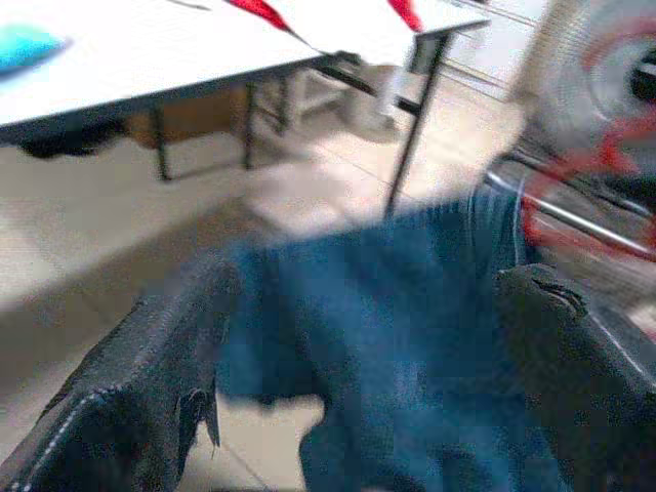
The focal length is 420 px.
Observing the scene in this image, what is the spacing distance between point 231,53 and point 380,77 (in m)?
0.274

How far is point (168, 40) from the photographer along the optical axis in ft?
1.345

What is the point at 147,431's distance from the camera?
0.200 feet

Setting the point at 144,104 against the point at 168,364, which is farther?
the point at 144,104

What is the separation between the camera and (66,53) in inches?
13.58

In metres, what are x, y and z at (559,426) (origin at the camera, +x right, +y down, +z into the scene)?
(0.041, 0.032, 0.073)

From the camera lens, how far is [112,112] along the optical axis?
313mm

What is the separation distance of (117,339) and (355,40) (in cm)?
55.1

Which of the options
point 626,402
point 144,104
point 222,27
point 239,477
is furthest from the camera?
point 239,477

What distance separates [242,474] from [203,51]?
28.20 inches

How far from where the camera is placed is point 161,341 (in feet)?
0.211

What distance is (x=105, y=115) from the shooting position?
311 mm

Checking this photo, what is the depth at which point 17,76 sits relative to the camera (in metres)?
0.302

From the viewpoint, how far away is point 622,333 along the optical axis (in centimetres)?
6.7

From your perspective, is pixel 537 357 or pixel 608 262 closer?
pixel 537 357

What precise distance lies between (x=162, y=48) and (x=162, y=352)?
1.340 ft

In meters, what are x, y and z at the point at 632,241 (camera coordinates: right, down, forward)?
(0.643, -0.010, 0.873)

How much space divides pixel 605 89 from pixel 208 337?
994 millimetres

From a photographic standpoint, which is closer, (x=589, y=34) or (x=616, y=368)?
(x=616, y=368)

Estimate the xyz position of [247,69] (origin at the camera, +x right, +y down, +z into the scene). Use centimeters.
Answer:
(-8.3, -17.6, 41.1)

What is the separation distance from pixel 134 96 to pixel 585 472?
354mm

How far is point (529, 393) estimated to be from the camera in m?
0.082

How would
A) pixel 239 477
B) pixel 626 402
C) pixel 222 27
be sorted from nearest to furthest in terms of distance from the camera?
pixel 626 402 < pixel 222 27 < pixel 239 477
